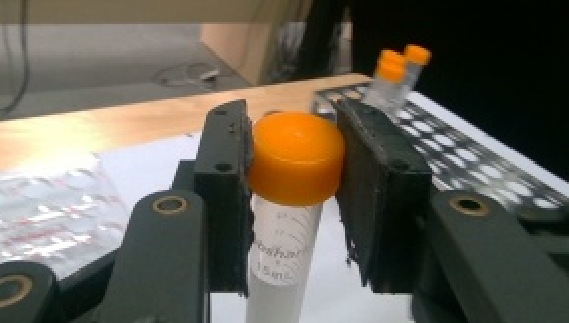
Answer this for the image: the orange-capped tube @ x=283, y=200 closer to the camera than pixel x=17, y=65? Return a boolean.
true
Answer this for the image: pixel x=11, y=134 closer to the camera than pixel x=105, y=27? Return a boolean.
true
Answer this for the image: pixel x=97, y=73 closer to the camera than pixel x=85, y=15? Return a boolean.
false
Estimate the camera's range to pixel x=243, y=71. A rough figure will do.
about 2.1 metres
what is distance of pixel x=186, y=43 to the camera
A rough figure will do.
about 2.3 metres
